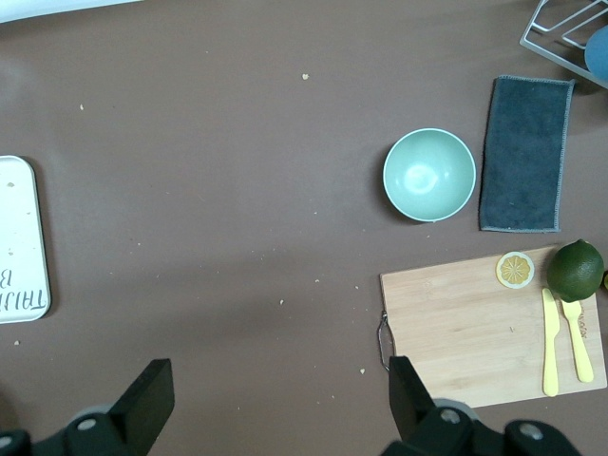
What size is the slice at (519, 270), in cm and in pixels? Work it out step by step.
True size ≈ 6.0 cm
Edges: (496, 270), (534, 270)
Apparent size = 534 - 496 = 38 px
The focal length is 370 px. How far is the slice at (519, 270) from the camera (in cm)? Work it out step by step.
Depth = focal length · true size / apparent size = 370 · 6.0 / 38 = 58.4 cm
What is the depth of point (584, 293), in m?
0.521
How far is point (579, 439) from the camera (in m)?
0.587
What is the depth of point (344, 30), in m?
0.570
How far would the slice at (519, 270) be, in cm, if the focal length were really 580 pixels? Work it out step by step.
Depth = focal length · true size / apparent size = 580 · 6.0 / 38 = 91.6 cm
